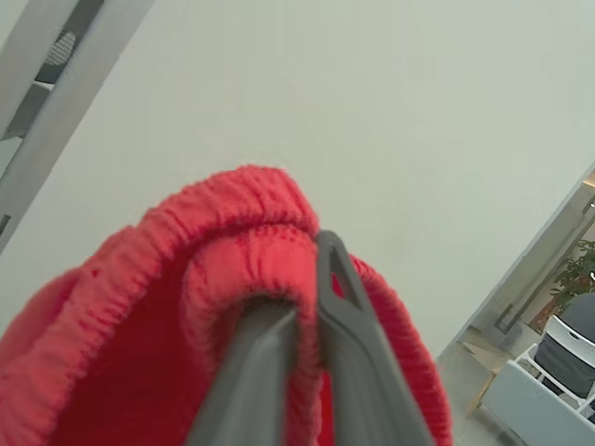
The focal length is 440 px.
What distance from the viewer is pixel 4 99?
1.385ft

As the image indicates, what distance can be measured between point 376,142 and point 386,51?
0.127 m

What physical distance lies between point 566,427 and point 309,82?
2.215 m

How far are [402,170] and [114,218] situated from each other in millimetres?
435

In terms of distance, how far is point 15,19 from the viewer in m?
0.397

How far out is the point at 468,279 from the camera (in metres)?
0.948

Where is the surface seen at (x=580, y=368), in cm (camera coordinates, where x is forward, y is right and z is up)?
(241.8, 159.0, -81.8)

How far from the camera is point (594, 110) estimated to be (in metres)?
0.896

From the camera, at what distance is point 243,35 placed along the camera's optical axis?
494mm

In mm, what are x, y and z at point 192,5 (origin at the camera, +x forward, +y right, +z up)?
(457, -108, 224)

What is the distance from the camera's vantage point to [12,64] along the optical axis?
16.21 inches

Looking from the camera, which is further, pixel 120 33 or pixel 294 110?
pixel 294 110

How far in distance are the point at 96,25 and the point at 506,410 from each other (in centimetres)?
248.8

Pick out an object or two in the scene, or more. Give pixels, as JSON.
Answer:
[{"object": "red knit garment", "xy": [123, 385]}]

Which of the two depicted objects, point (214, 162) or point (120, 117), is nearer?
point (120, 117)

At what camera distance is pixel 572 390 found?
2.394 metres

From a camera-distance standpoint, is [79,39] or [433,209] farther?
[433,209]

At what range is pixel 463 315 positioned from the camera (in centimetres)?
101.3
